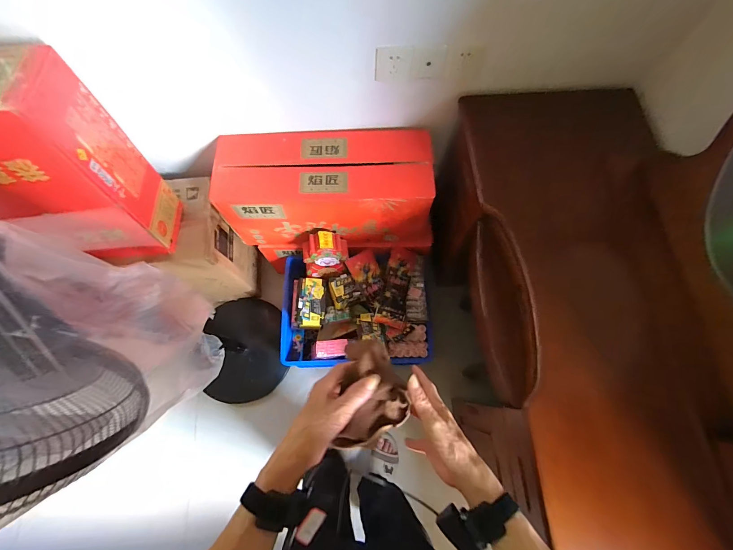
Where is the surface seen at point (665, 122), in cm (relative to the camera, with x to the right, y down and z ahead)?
(63.4, -32.2, 69.5)

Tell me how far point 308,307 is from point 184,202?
20.73 inches

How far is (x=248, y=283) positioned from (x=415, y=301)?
2.111 feet

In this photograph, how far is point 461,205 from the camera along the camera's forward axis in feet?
3.834

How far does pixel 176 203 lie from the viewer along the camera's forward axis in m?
0.997

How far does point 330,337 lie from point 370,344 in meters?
0.650

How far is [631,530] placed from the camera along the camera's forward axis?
682mm

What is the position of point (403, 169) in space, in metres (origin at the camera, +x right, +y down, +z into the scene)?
(0.105, -0.298, 0.929)

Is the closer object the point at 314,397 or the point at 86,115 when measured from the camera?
the point at 314,397

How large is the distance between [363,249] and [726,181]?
98.7 cm

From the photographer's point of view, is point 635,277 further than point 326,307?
No

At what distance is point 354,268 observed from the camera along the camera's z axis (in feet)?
3.592

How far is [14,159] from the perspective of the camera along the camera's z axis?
2.135 feet

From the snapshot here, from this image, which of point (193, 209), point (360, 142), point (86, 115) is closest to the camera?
point (86, 115)

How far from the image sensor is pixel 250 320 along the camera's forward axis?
4.833ft

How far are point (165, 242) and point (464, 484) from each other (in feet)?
3.123

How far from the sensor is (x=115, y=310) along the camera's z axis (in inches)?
20.58

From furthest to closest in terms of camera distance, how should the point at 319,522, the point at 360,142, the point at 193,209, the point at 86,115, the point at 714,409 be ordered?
1. the point at 193,209
2. the point at 360,142
3. the point at 86,115
4. the point at 714,409
5. the point at 319,522

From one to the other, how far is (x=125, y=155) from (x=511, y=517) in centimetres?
103.4

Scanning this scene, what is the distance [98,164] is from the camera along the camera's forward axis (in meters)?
0.714

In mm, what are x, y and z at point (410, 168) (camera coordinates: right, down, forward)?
(125, -299, 926)

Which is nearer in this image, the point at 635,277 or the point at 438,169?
the point at 635,277

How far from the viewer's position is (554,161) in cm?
89.5
